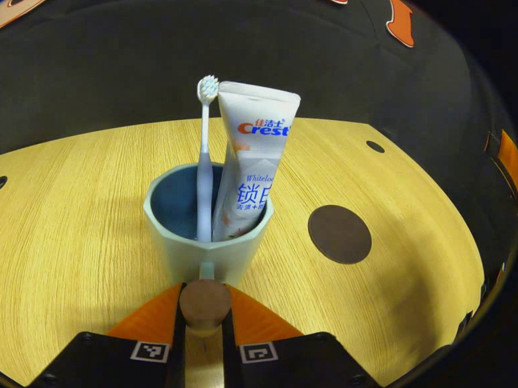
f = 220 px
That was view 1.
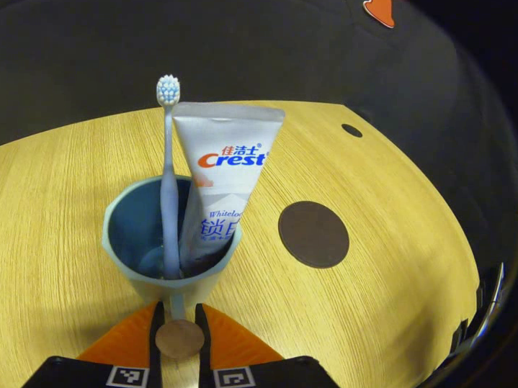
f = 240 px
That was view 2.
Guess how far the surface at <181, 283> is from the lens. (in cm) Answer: roughly 11 cm
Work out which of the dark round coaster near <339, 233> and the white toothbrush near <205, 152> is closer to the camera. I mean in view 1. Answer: the white toothbrush
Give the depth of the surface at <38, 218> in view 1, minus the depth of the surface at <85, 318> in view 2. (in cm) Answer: 3 cm
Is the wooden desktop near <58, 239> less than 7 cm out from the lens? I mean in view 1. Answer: no
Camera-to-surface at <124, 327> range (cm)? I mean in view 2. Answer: roughly 8 cm
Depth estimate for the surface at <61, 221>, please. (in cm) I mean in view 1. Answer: roughly 18 cm
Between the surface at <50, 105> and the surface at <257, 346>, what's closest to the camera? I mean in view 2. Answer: the surface at <257, 346>
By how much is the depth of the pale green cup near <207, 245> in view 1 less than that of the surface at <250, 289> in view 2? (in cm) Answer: 9 cm
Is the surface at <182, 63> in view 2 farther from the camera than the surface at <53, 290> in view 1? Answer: yes
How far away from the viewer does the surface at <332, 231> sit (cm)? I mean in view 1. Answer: roughly 26 cm
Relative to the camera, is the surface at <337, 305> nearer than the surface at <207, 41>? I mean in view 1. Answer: yes
